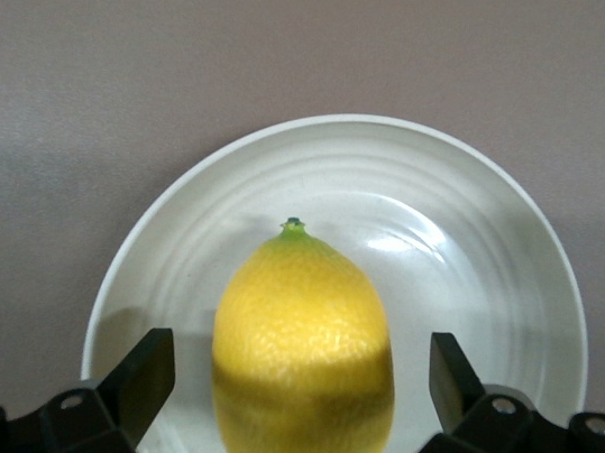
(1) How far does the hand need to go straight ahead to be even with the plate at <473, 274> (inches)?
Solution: 0.9 inches
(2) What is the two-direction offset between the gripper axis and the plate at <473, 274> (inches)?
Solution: Right by 2.8 inches, then up by 0.9 inches
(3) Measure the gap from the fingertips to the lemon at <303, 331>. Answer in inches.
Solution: 1.8 inches
